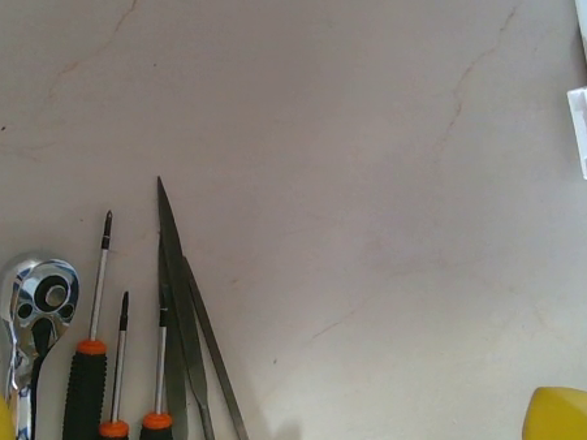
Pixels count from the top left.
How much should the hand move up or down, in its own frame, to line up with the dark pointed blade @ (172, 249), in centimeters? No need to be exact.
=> Down by 3 cm.
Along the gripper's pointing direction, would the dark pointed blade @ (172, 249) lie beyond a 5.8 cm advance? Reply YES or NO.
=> YES.
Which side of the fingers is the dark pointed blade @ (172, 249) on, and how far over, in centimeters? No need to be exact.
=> Left by 4 cm.
